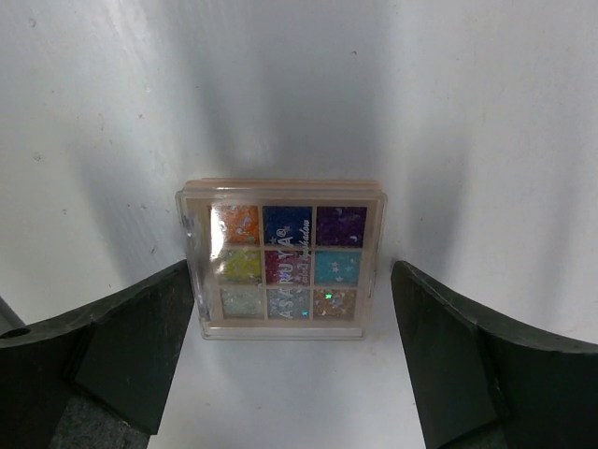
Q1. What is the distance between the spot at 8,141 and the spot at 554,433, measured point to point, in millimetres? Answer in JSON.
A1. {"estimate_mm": 164}

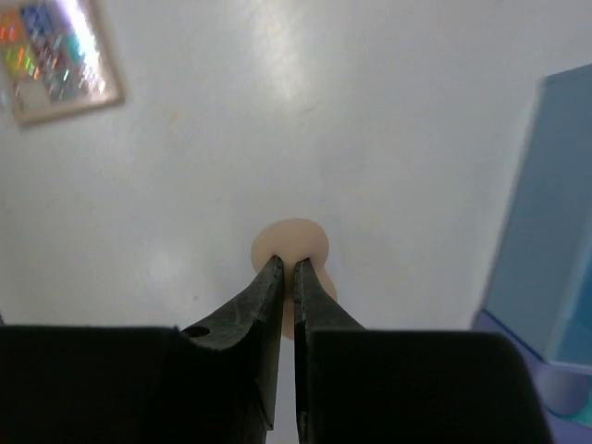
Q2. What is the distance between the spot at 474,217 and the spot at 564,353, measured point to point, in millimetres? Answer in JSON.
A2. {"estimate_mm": 97}

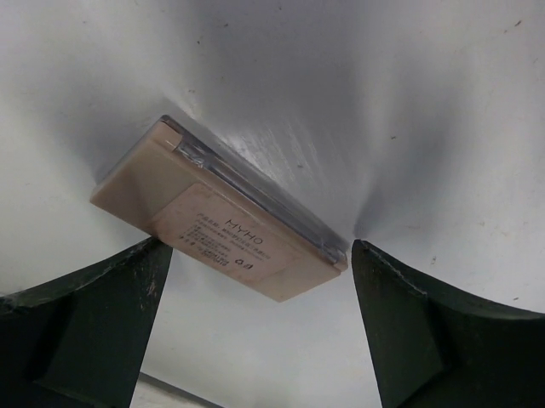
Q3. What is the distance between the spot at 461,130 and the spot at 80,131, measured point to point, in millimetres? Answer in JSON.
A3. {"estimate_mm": 131}

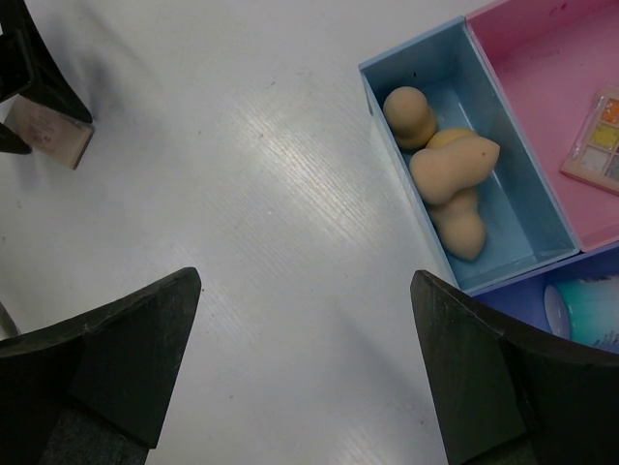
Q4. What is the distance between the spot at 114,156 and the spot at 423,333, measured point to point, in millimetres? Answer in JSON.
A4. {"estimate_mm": 368}

